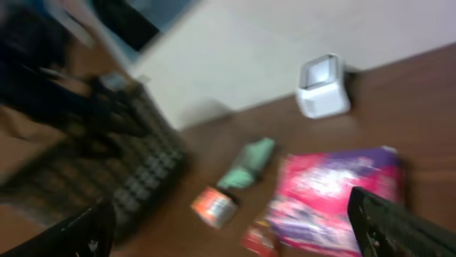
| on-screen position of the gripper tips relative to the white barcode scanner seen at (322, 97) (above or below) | below |
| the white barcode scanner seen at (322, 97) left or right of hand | right |
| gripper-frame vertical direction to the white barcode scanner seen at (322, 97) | down |
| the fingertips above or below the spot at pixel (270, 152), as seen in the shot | below |
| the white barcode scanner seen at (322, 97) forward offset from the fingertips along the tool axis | 37.2 cm |
